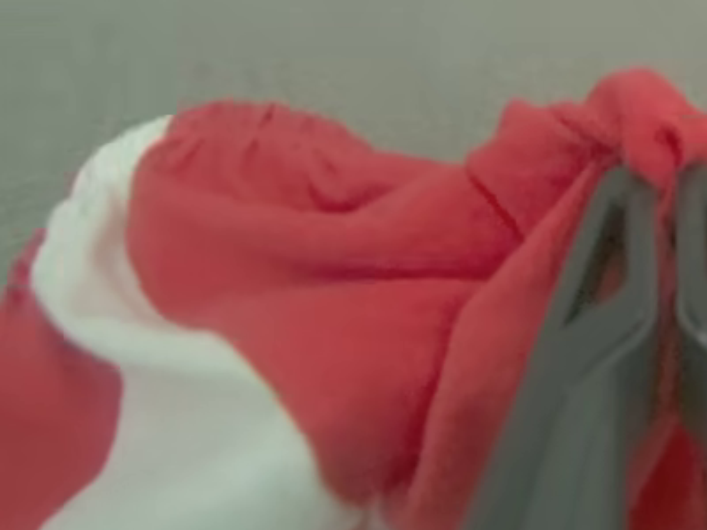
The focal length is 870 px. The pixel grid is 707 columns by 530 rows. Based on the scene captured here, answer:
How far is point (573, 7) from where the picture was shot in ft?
1.158

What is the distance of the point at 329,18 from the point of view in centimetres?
34.5

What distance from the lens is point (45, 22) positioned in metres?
0.340

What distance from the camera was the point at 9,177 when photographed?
0.972ft
